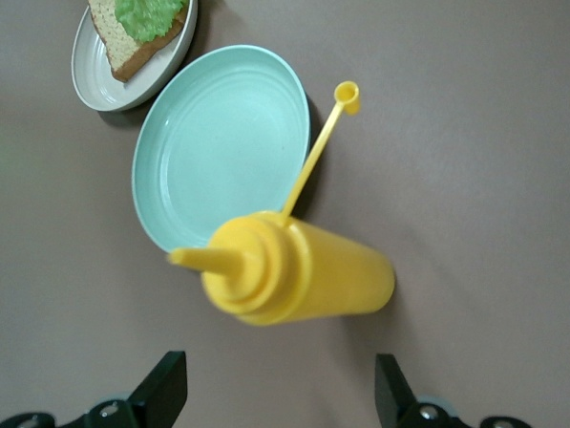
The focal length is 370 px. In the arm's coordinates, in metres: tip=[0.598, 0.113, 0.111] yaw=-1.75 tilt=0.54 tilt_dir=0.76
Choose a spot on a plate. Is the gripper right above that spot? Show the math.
Plate: pixel (223, 143)
Spot straight below the gripper: (361, 340)
Error right in the image ≈ -0.125 m
Error up in the image ≈ 0.175 m
Image right, in the arm's axes = (cos(yaw), sin(yaw)) = (cos(-1.75), sin(-1.75)) = (-0.178, -0.984)
Image up, in the arm's axes = (-sin(yaw), cos(yaw)) = (0.984, -0.178)
Move = error right · image right + error up · image up = -0.125 · (-0.178, -0.984) + 0.175 · (0.984, -0.178) = (0.194, 0.092) m
Goal = tip + move = (0.598, 0.113) + (0.194, 0.092) = (0.792, 0.205) m
Distance to move = √(0.194² + 0.092²) = 0.215 m
Lined up (within 0.02 m)? 0.215 ≥ 0.02, so no
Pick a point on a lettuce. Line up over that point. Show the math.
Lettuce: pixel (145, 19)
Spot straight below the gripper: (361, 340)
Error right in the image ≈ -0.216 m
Error up in the image ≈ 0.330 m
Image right, in the arm's axes = (cos(yaw), sin(yaw)) = (cos(-1.75), sin(-1.75)) = (-0.178, -0.984)
Image up, in the arm's axes = (-sin(yaw), cos(yaw)) = (0.984, -0.178)
Move = error right · image right + error up · image up = -0.216 · (-0.178, -0.984) + 0.330 · (0.984, -0.178) = (0.363, 0.154) m
Goal = tip + move = (0.598, 0.113) + (0.363, 0.154) = (0.961, 0.267) m
Distance to move = √(0.363² + 0.154²) = 0.394 m
Lined up before the move (within 0.02 m)? 0.394 ≥ 0.02, so no
